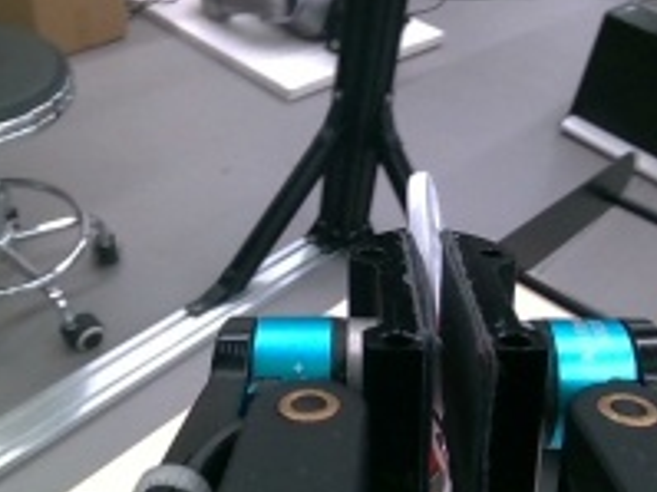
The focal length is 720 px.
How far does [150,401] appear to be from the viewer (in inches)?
46.54

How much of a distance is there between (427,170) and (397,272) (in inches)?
66.97

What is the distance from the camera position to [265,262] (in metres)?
1.45

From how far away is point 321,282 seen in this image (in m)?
1.43

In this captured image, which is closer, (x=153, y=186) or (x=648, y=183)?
(x=153, y=186)

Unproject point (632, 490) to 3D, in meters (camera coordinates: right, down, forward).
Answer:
(0.026, 0.021, 0.059)

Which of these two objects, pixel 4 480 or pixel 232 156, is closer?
pixel 4 480

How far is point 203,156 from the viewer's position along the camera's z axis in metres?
1.73

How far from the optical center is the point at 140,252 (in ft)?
4.71

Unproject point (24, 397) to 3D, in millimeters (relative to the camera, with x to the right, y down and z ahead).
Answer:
(-481, 242, 1146)

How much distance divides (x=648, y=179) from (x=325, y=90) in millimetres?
913

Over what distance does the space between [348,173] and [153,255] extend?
0.42 metres

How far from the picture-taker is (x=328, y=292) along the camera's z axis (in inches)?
55.46

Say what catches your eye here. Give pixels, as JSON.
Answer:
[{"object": "thin white tag", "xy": [424, 216]}]

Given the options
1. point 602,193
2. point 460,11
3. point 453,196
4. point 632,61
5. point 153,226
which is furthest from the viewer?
point 460,11

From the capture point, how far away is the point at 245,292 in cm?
137.9

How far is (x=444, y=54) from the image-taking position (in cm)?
234.7
